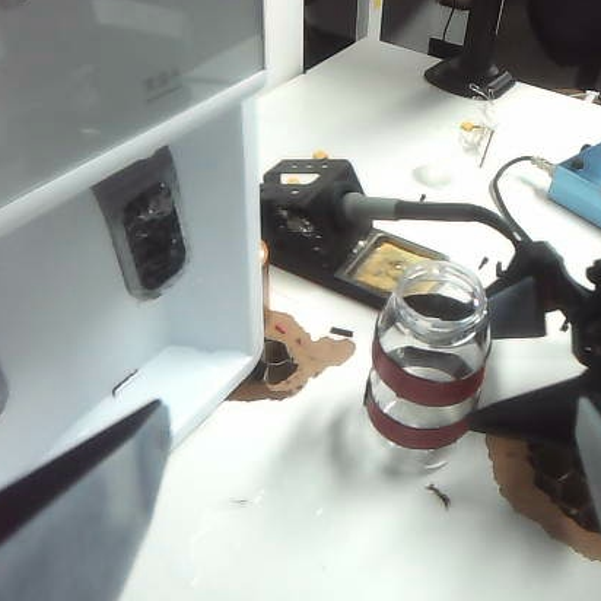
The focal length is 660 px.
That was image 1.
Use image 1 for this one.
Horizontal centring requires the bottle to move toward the left.
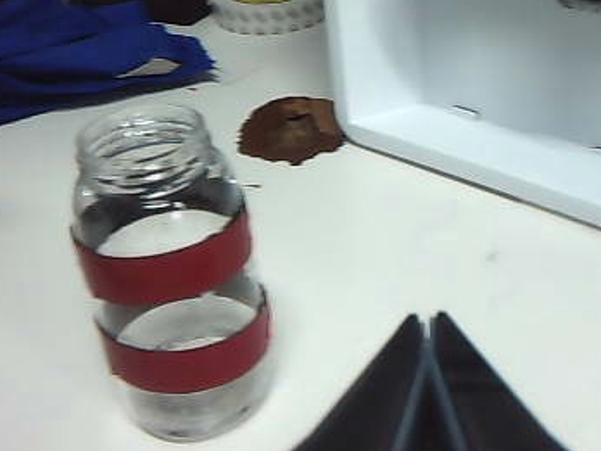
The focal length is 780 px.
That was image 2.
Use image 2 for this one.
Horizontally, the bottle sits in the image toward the left.
